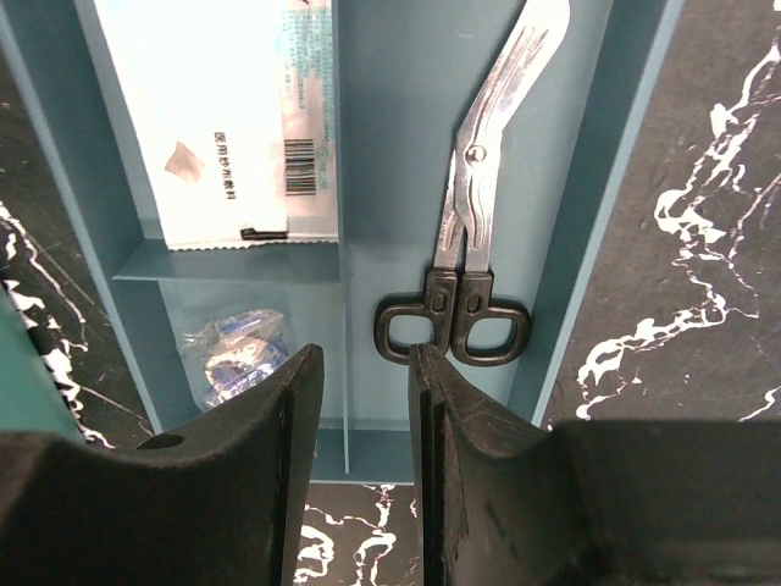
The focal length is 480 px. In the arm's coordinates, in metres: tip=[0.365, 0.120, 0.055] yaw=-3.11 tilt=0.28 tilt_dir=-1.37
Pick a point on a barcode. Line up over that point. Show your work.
Barcode: at (299, 149)
Where the gripper would land: (372, 280)
Error right in the picture ~ -0.022 m
Error up in the picture ~ 0.052 m
Picture right, in the arm's axes = (cos(yaw), sin(yaw)) = (cos(-3.11), sin(-3.11)) = (-1.000, -0.032)
Picture up, in the arm's axes = (-sin(yaw), cos(yaw)) = (0.032, -1.000)
Move = error right * picture right + error up * picture up = -0.022 * (-1.000, -0.032) + 0.052 * (0.032, -1.000) = (0.024, -0.051) m
New position = tip + move = (0.365, 0.120) + (0.024, -0.051) = (0.389, 0.069) m
Length of the move = sqrt(0.024**2 + (-0.051)**2) = 0.056 m
Already lined up (within 0.02 m)? 0.056 >= 0.02, so no
